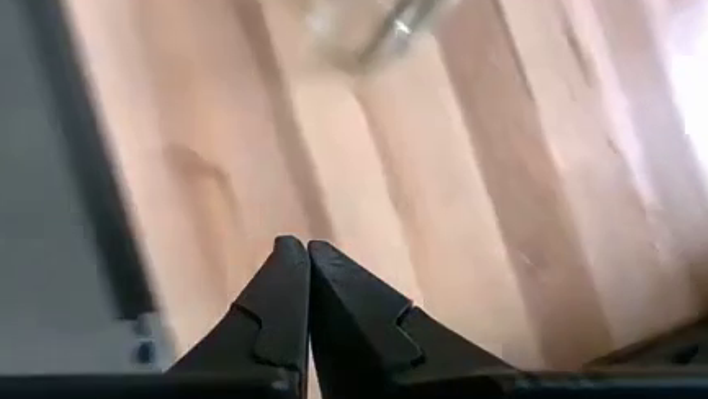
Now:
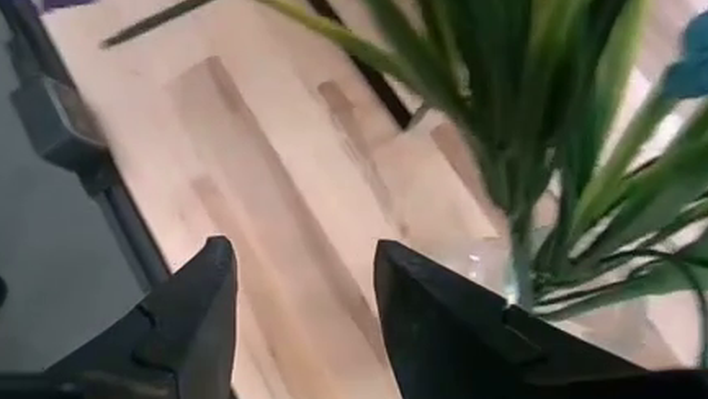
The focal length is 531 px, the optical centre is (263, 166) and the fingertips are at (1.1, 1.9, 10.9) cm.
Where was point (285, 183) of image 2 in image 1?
out of view
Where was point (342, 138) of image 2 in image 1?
out of view
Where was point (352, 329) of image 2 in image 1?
[235, 29]
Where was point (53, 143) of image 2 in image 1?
out of view
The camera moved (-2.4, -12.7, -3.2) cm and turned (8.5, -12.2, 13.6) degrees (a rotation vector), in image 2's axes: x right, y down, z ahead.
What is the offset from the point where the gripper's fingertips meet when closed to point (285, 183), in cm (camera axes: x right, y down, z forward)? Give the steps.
Same point in image 1: out of view, so can't triangulate
Estimated depth ≈ 34.1 cm
Right of the camera = (x - centre x) * depth / focal length = (285 - 263) * 34.1 / 531 = 1.4 cm
Down from the camera = (y - centre y) * depth / focal length = (183 - 166) * 34.1 / 531 = 1.1 cm
From the fingertips = (right, down, depth) - fingertips = (1.4, 1.1, 34.1) - (1.1, 1.9, 10.9) = (0.3, -0.8, 23.2) cm
Between the fingers? no
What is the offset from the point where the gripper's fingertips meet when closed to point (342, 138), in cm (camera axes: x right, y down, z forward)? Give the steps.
Same point in image 1: out of view, so can't triangulate
Estimated depth ≈ 34.4 cm
Right of the camera = (x - centre x) * depth / focal length = (342 - 263) * 34.4 / 531 = 5.1 cm
Down from the camera = (y - centre y) * depth / focal length = (138 - 166) * 34.4 / 531 = -1.8 cm
From the fingertips = (right, down, depth) - fingertips = (5.1, -1.8, 34.4) - (1.1, 1.9, 10.9) = (4.0, -3.7, 23.5) cm
Between the fingers? no
